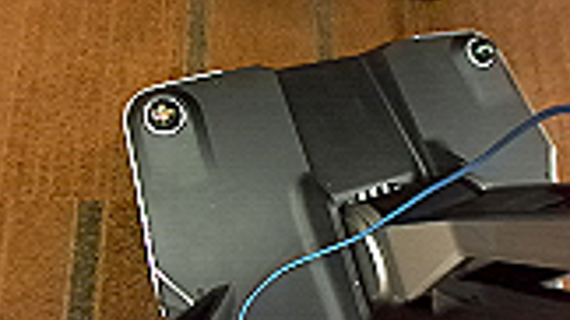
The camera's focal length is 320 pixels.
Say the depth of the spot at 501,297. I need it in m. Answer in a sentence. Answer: The range from the camera to the spot at 501,297 is 0.245 meters.
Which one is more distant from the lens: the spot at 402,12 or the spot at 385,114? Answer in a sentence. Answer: Between the spot at 402,12 and the spot at 385,114, the greater distance from the camera belongs to the spot at 402,12.
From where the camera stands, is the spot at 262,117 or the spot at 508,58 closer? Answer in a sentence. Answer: Of the spot at 262,117 and the spot at 508,58, nearest the camera position is the spot at 262,117.
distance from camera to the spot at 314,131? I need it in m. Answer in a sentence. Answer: Judging by eye, the spot at 314,131 is 0.490 meters from the camera.
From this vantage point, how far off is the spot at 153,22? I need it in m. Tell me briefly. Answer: The spot at 153,22 sits 0.736 meters from the camera.
